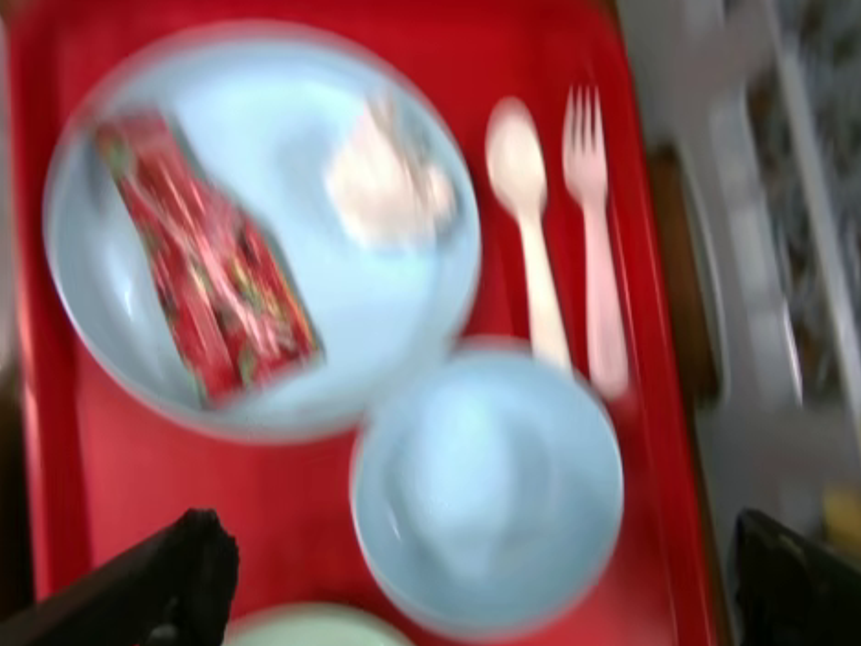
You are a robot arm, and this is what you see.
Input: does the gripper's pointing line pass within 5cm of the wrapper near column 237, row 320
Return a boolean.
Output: false
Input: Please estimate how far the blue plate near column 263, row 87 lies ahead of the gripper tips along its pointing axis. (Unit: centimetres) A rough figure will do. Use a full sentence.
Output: In the gripper's forward direction, the gap from the tips to the blue plate near column 263, row 87 measures 23cm.
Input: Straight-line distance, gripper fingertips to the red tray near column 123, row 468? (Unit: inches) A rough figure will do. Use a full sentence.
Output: The separation between the fingertips and the red tray near column 123, row 468 measures 9in.
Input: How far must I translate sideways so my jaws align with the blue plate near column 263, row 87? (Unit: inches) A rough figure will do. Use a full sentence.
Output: The left/right gap between the gripper fingers and the blue plate near column 263, row 87 measures 4in left.
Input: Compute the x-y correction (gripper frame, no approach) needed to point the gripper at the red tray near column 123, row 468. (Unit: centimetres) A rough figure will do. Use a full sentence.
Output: The sideways and vertical offset from the gripper's axis to the red tray near column 123, row 468 is 16cm left and 10cm down.
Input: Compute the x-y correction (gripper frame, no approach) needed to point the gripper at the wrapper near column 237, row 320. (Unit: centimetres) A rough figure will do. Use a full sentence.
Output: The alignment correction needed for the wrapper near column 237, row 320 in gripper coordinates is 11cm left and 4cm down.
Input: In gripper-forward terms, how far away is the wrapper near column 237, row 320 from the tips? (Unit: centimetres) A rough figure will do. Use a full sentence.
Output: The gripper's remaining advance to be level with the wrapper near column 237, row 320 is 17cm.
